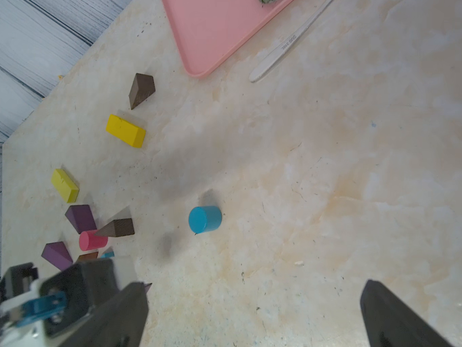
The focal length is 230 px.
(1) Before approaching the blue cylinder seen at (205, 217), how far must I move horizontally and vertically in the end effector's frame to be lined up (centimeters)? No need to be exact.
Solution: 6 centimeters to the left; 9 centimeters down
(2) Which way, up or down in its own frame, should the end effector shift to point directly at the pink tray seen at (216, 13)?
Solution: Up
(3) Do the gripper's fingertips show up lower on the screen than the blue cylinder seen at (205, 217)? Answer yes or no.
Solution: Yes
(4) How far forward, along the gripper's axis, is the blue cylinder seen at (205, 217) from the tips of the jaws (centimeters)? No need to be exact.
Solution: 14 centimeters
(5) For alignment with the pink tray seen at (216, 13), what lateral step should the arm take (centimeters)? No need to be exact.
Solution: 6 centimeters to the left
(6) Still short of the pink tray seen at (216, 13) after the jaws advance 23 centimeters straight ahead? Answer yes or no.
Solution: Yes
